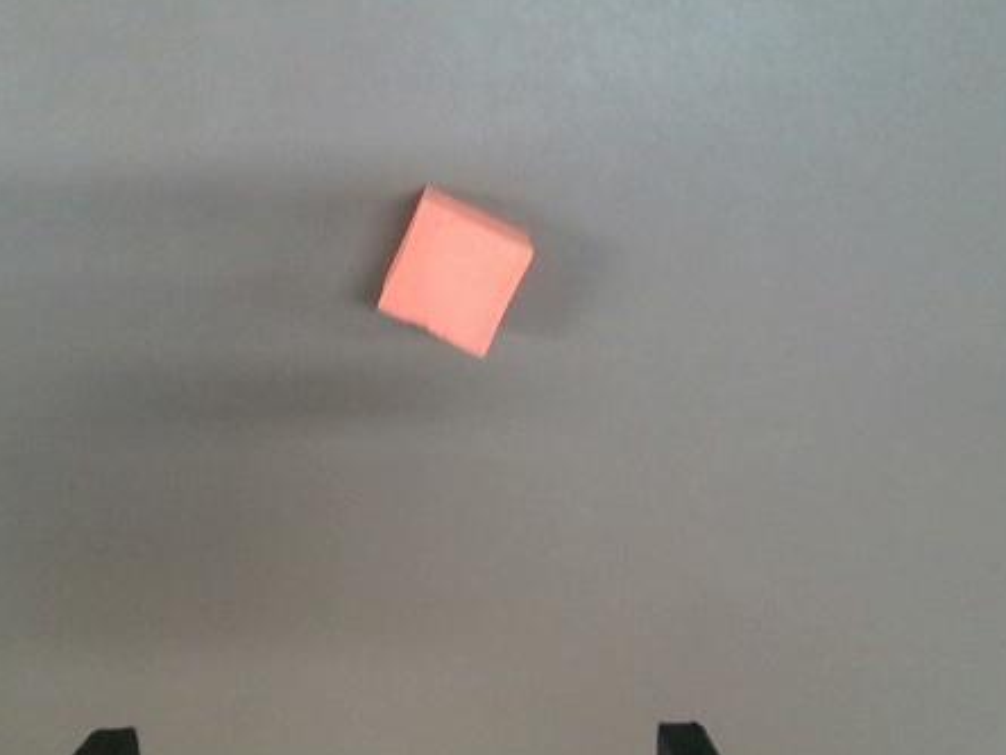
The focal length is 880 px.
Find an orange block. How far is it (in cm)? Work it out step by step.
Location: (461, 264)
Opposite edges: (428, 329), (483, 214)
Size in the image = √((483 − 428)² + (329 − 214)²) = 127 px
Physical size ≈ 6.6 cm
Depth = focal length × physical size / size in the image = 880 × 6.6 / 127 = 45.7 cm
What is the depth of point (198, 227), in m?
0.495
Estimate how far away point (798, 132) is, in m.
0.471
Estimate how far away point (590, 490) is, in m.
0.548
